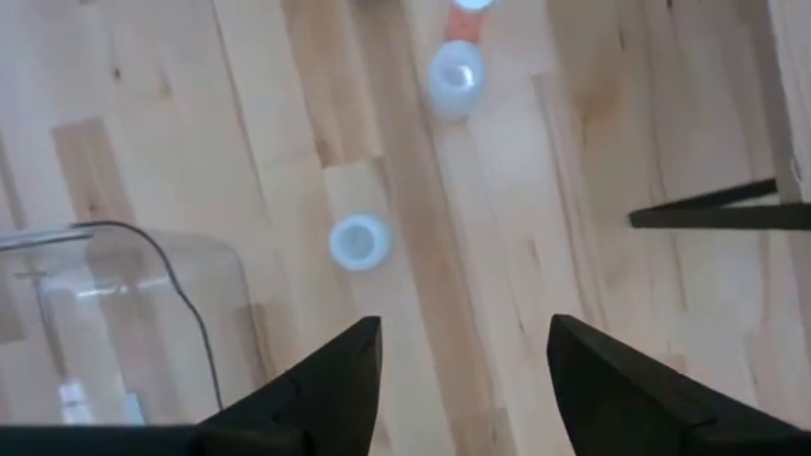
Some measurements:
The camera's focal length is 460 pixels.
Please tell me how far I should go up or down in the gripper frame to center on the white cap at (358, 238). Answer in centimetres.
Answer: The up/down move of the end effector in its own frame that lines it up with the white cap at (358, 238) is 3.1 centimetres down.
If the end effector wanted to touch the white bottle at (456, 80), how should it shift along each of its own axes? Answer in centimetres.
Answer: Measured from the fingertips in the tool frame, the white bottle at (456, 80) lies 0.9 centimetres right, 5.8 centimetres up and 18.2 centimetres forward.
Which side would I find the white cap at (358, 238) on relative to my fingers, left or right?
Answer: It's left for the white cap at (358, 238).
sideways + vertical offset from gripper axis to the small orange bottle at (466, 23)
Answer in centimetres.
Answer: To line the gripper up with the small orange bottle at (466, 23) in its own frame, it should move 1.6 centimetres right and 9.0 centimetres up.
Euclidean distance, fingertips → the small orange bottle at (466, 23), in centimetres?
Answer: About 22.8 centimetres from the small orange bottle at (466, 23).
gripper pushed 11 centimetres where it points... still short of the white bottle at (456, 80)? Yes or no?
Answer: Yes.
